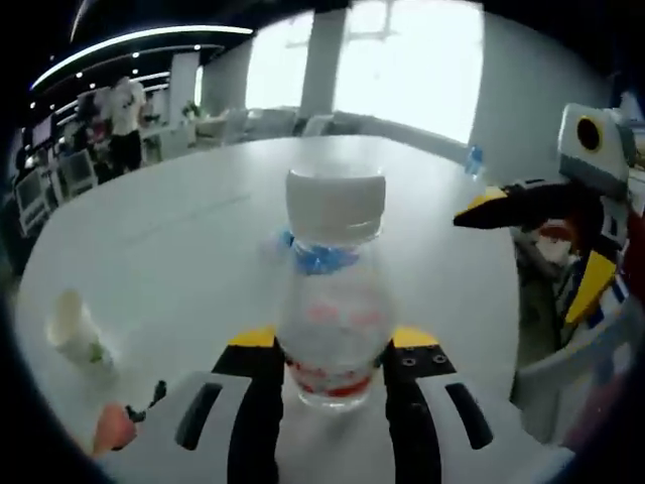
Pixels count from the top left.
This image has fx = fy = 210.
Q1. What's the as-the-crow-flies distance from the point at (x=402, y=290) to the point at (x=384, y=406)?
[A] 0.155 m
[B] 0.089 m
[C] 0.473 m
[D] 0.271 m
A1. A

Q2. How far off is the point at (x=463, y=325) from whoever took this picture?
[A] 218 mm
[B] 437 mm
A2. A

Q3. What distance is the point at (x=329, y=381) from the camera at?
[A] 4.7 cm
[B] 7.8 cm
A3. B

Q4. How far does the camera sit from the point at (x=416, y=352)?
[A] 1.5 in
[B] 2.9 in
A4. B

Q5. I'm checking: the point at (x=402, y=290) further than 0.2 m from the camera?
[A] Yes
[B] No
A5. A

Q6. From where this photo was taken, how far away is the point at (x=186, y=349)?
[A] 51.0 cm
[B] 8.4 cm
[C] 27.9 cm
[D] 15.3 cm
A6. D

